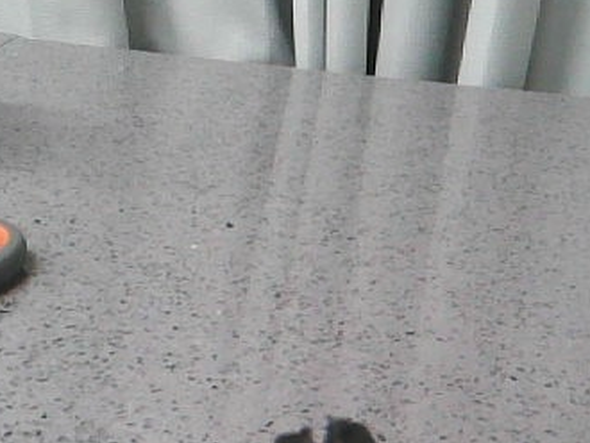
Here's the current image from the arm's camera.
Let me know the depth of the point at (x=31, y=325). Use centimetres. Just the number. 28.3
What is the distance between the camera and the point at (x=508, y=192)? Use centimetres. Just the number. 42.2
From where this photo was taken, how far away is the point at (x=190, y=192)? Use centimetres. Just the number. 39.2
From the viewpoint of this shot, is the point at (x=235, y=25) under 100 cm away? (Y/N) Y
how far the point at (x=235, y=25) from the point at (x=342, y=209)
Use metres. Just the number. 0.292
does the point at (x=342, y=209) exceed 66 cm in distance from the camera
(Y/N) N
